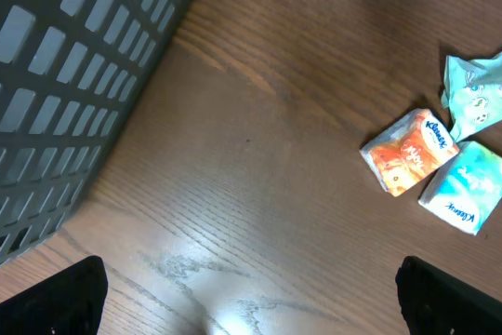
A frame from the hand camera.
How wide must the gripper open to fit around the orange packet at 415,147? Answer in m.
Around 0.075 m
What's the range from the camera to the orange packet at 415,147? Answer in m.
Around 0.271 m
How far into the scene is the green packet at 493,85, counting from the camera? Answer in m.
Around 0.262 m
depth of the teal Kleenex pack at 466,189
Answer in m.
Around 0.272 m
